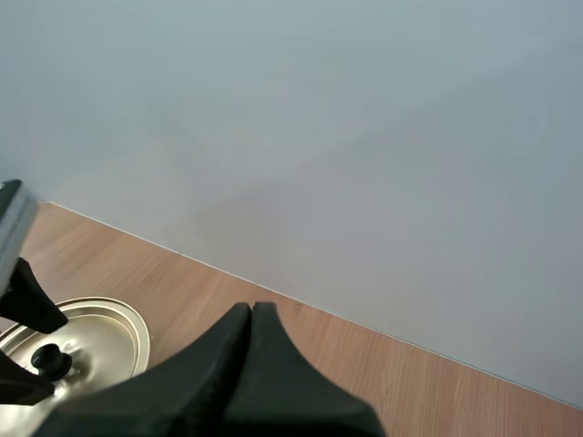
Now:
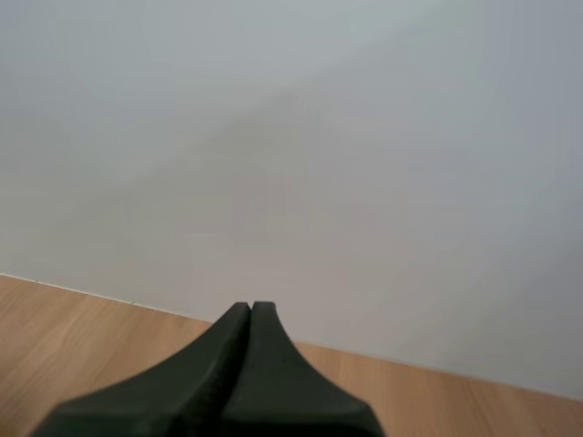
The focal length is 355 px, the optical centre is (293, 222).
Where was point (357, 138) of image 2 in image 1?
[519, 156]
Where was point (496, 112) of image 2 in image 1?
out of view
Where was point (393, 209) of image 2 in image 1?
[554, 237]
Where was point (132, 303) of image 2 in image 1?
[256, 284]
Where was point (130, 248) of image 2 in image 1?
[257, 239]
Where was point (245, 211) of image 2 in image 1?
[372, 219]
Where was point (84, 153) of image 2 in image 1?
[220, 153]
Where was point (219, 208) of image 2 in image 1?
[345, 214]
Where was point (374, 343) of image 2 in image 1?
[502, 365]
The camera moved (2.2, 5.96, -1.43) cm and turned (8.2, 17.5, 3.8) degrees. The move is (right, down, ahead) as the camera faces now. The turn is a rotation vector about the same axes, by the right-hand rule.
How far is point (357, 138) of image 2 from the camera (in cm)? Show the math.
Match in image 1: (519, 156)
Lens distortion: small
With the camera's turn undone = (519, 156) rotated by (-8.2, -17.5, -3.8) degrees = (383, 203)
Parallax in y = 203 - 138 = 65 px
Pixels from centre = 203 - 222 = -19 px
Depth = (focal length * move down - pixels from centre * move ahead) / parallax = (355 * 5.96 - (-19) * (-1.43)) / 65 = (2115.8 - 27.17) / 65 = 2088.63 / 65 = 32.1 cm
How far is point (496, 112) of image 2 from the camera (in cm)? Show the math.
Match in image 1: out of view, so can't triangulate
Estimated depth ≈ 29.8 cm
